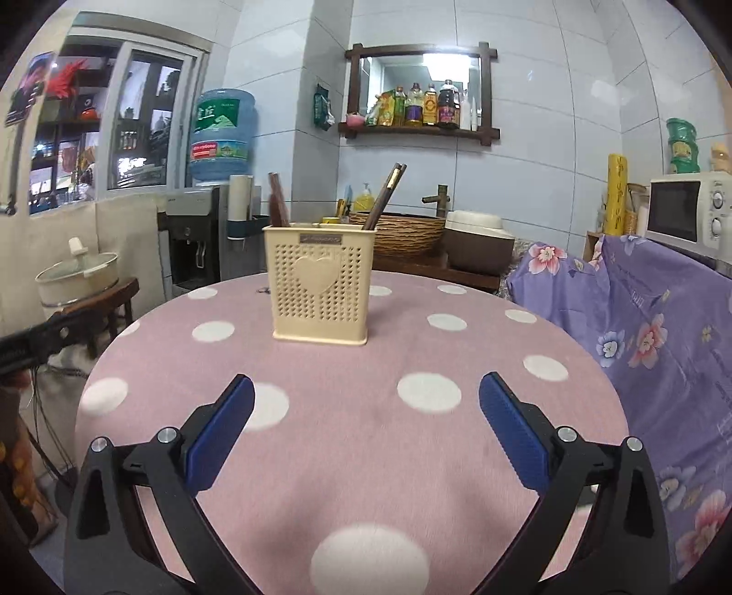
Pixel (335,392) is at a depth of 11 inches.
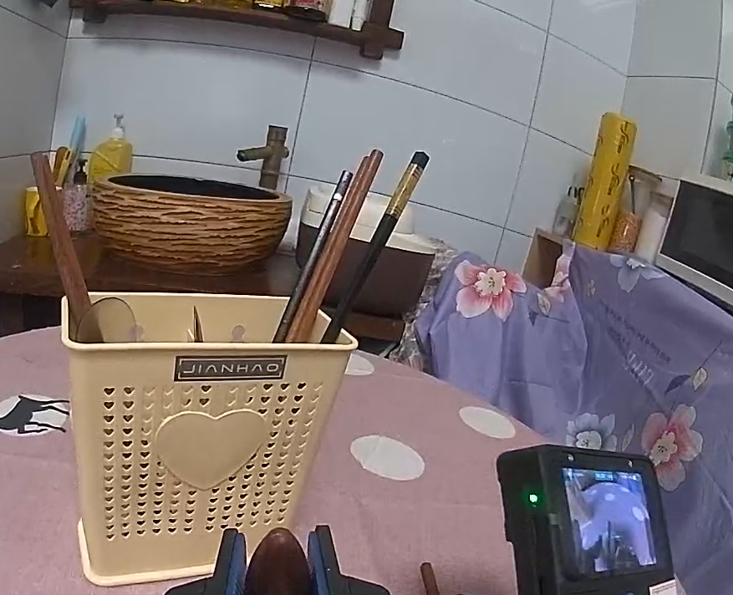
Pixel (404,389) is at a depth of 24 inches.
